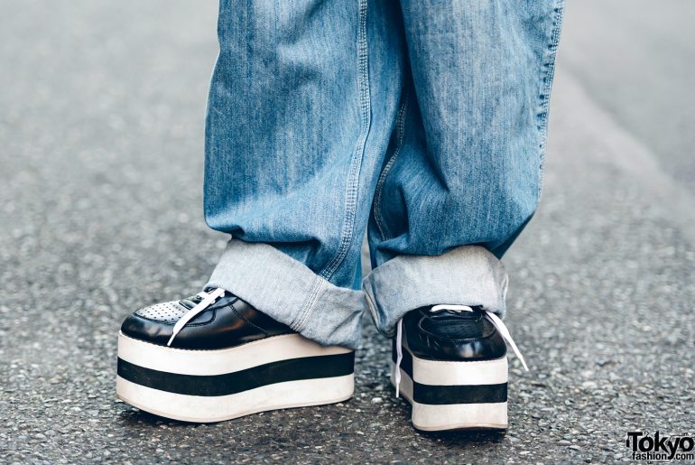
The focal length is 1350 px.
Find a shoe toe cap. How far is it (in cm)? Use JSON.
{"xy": [152, 322], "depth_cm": 144.1}
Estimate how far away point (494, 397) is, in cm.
143.3
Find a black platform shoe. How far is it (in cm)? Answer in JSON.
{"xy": [224, 361], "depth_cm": 145.3}
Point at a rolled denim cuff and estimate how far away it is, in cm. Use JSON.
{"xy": [290, 293], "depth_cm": 147.6}
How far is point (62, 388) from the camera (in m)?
1.543
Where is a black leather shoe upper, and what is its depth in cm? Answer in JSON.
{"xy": [204, 325], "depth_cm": 144.5}
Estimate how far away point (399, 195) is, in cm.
151.2
